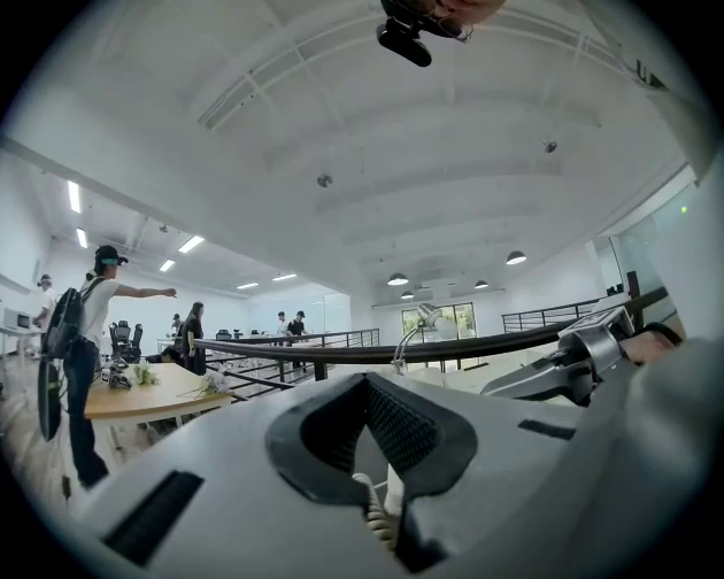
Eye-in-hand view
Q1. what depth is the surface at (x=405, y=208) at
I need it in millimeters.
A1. I'd estimate 3622 millimeters.

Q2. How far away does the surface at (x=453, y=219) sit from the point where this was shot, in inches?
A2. The surface at (x=453, y=219) sits about 154 inches away.

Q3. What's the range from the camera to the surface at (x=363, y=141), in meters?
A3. 2.16 meters from the camera.

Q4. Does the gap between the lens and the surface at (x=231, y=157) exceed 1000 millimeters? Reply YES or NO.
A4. YES

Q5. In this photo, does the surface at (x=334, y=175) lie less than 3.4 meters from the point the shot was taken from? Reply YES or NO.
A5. YES

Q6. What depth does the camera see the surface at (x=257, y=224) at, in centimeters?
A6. 228 centimeters, roughly.

